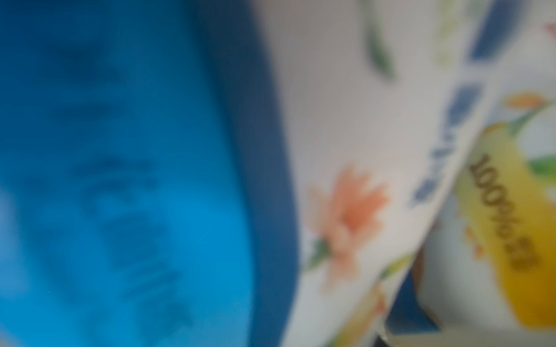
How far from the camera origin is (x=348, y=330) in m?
0.071

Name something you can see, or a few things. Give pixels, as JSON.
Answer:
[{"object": "white floral-print wrapper", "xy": [354, 147]}, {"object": "yellow band", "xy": [513, 227]}]

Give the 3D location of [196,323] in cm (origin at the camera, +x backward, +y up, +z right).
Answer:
(-4.4, -2.9, -1.7)

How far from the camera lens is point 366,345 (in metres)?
0.064

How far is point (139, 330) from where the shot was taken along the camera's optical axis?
0.061 meters

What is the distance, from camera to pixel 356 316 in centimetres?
8.8

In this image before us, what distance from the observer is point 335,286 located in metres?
0.068

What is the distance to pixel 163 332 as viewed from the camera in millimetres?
70

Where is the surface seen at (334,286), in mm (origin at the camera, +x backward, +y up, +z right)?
(-68, -32, 17)

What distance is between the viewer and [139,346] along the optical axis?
2.24 inches

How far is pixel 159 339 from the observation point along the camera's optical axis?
67mm
